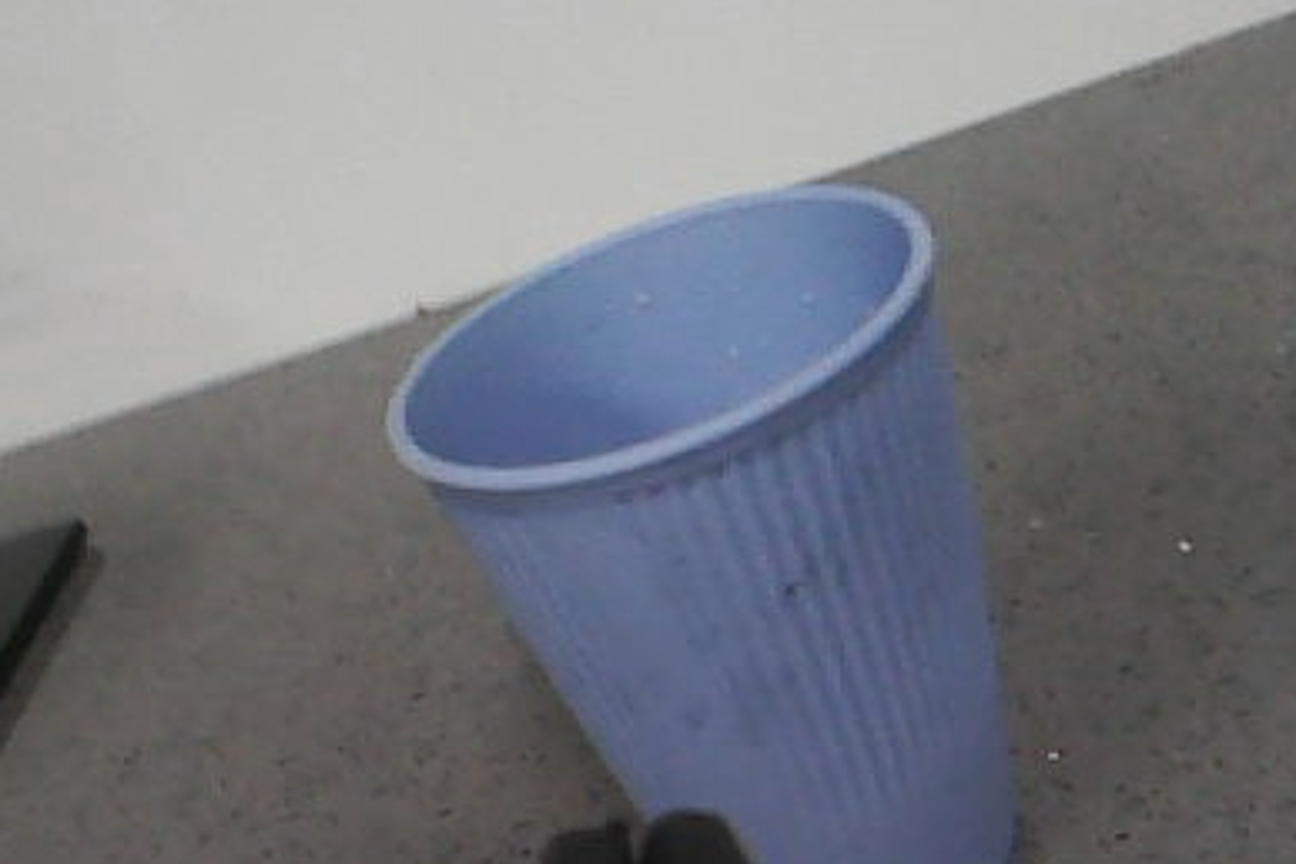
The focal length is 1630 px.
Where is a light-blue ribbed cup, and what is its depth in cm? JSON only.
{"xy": [688, 440], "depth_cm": 19.9}
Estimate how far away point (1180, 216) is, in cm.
44.9
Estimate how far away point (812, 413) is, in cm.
20.3
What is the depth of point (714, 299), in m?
0.27
